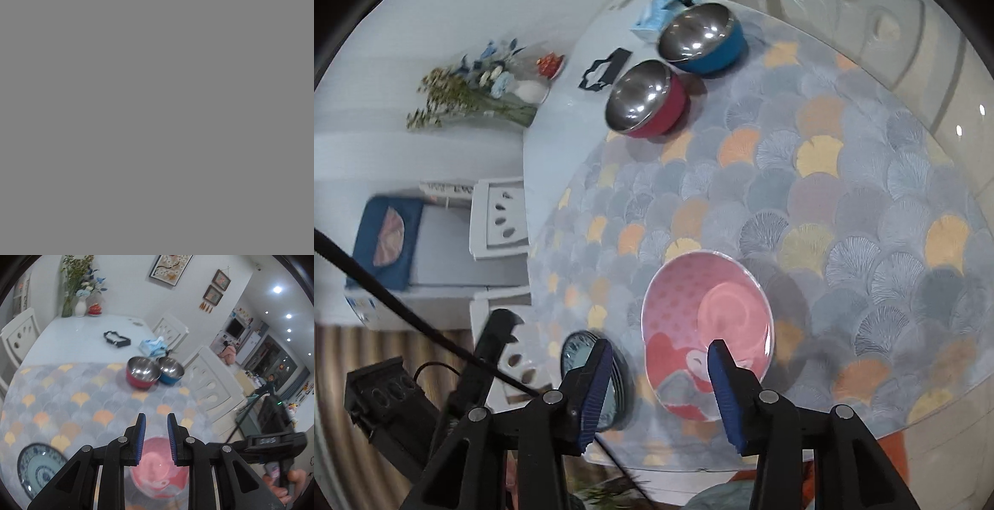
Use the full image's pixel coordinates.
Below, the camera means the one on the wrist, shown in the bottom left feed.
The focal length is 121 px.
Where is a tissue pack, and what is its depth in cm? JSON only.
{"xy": [153, 346], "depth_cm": 58.3}
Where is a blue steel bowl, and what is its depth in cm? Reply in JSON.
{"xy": [170, 370], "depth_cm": 50.5}
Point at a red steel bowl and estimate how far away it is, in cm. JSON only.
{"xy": [142, 374], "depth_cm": 44.4}
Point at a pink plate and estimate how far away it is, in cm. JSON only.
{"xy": [159, 469], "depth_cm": 25.4}
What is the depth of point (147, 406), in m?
0.380
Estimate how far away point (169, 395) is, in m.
0.447
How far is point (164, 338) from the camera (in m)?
0.854
